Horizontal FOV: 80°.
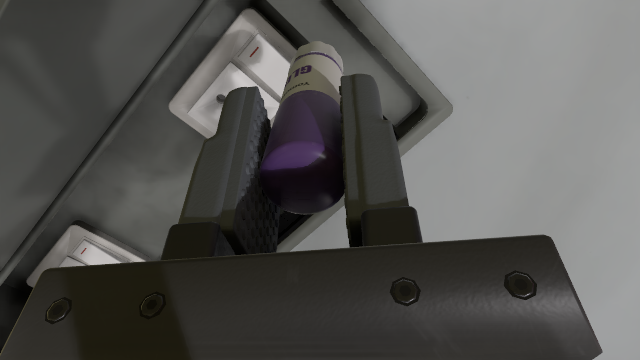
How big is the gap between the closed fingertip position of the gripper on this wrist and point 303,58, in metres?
0.04

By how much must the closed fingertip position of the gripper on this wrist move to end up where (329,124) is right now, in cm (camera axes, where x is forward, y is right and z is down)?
(-1.8, 0.7, 0.2)

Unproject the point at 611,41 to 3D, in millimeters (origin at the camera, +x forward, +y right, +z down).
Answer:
(209, 159, -75)

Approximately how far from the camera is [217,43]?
27.7cm

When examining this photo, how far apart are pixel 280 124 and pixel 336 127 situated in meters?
0.02

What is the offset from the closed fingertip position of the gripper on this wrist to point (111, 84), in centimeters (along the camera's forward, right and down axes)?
(3.2, -8.5, -2.2)

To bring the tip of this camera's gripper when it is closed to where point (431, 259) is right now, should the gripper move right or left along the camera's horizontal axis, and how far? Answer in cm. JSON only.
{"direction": "right", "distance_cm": 2.3}

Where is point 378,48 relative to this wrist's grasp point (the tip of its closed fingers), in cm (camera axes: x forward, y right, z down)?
(7.0, 3.4, -5.1)

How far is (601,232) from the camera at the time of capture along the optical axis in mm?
285

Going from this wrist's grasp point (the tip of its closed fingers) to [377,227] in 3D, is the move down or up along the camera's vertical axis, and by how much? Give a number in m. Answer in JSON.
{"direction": "down", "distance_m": 0.028}

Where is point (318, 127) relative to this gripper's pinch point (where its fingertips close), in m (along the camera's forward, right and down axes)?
(-0.022, 0.003, 0.003)

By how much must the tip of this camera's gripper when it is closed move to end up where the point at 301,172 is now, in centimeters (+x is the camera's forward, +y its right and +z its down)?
(-2.7, -0.1, 1.6)

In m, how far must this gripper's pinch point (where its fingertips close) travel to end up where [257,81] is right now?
0.18

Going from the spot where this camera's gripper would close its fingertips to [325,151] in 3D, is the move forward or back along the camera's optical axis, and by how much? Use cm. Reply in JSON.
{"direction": "back", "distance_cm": 2.9}

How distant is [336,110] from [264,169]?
3.5 centimetres

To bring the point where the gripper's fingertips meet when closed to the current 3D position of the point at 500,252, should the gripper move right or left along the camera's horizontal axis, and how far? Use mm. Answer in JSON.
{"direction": "right", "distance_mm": 34}

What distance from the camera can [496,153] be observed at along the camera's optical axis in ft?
0.79

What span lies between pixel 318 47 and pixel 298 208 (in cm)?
8.9

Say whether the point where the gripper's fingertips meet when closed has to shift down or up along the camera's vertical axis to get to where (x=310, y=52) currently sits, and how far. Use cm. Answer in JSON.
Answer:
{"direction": "up", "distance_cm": 3.7}

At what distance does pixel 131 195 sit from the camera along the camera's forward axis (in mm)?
350
